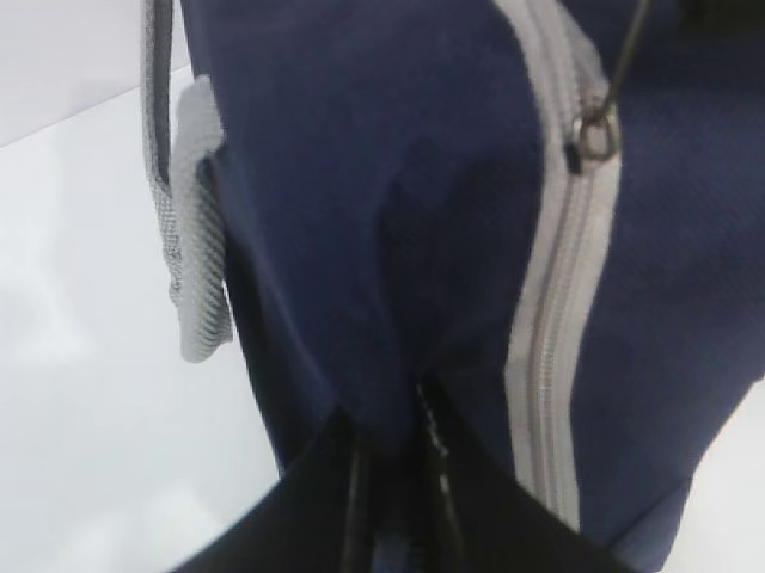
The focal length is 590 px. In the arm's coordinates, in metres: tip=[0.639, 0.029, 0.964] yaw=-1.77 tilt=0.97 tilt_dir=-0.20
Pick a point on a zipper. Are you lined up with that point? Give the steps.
Zipper: at (562, 309)
Spot straight below the gripper: (393, 421)
Gap right in the image: about 0.030 m
Gap up in the image: about 0.010 m
Image right, in the arm's axes = (cos(yaw), sin(yaw)) = (cos(-1.77), sin(-1.77)) = (-0.198, -0.980)
Image up, in the arm's axes = (-sin(yaw), cos(yaw)) = (0.980, -0.198)
Move = gap right * image right + gap up * image up = 0.030 * (-0.198, -0.980) + 0.010 * (0.980, -0.198) = (0.004, -0.031) m
Goal = tip + move = (0.639, 0.029) + (0.004, -0.031) = (0.643, -0.002) m
Distance to move = sqrt(0.004^2 + (-0.031)^2) = 0.031 m
Lined up (within 0.02 m)? 0.031 >= 0.02, so no
